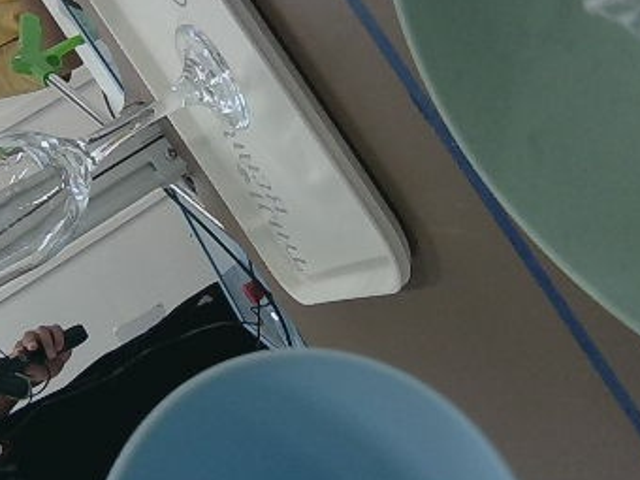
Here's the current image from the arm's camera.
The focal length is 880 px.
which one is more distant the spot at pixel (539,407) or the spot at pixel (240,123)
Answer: the spot at pixel (240,123)
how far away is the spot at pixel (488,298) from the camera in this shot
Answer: 37.9cm
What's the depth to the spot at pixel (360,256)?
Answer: 47.6cm
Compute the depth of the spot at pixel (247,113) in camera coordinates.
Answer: 49.3cm
